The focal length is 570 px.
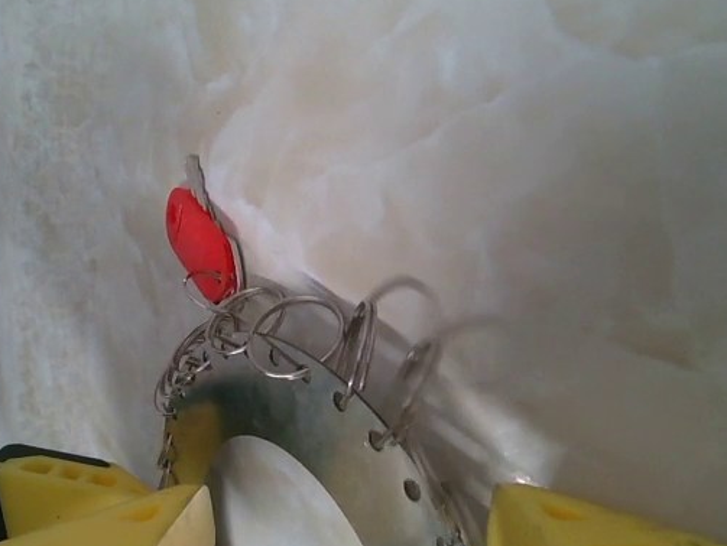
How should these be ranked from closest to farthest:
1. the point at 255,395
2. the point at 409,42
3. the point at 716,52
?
the point at 716,52, the point at 409,42, the point at 255,395

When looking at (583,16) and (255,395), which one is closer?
(583,16)

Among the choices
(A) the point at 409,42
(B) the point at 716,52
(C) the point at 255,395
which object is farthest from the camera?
(C) the point at 255,395

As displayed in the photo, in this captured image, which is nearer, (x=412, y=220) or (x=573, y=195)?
(x=573, y=195)

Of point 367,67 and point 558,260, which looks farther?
point 367,67

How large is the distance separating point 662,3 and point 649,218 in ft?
0.095

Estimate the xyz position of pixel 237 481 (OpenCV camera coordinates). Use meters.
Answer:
(-0.039, 0.065, 0.172)

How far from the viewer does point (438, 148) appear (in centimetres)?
10.9

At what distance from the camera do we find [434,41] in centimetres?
10.9

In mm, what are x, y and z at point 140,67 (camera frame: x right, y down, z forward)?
(-83, -76, 211)

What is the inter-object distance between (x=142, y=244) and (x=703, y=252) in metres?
0.193

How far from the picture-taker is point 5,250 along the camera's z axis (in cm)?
41.9

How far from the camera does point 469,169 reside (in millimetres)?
104

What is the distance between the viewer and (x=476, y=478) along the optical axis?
0.105 m

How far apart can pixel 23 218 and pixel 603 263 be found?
0.385m

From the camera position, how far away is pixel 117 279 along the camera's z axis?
241 millimetres

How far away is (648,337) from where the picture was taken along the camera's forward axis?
0.269 ft

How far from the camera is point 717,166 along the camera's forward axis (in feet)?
0.246

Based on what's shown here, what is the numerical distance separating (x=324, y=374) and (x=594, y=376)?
0.191 feet

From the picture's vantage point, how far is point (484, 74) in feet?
0.330

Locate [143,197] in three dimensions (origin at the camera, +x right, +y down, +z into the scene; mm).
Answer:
(-84, -29, 216)

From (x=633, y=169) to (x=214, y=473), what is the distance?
0.502 feet
